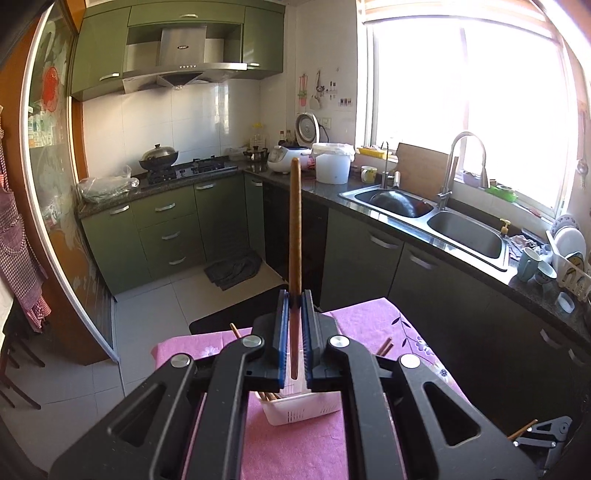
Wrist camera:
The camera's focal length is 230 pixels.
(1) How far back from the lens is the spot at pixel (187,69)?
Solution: It's 1.11 meters away.
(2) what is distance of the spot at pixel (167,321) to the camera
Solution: Looks like 1.31 meters.
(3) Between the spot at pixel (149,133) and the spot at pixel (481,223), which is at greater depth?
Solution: The spot at pixel (149,133).
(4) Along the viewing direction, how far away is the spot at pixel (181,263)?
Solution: It's 1.64 meters away.
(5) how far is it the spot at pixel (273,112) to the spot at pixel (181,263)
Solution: About 1.56 meters, straight-line.
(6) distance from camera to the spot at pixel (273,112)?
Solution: That's 1.87 meters.
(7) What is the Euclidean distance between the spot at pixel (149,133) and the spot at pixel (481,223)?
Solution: Best guess: 2.40 meters.
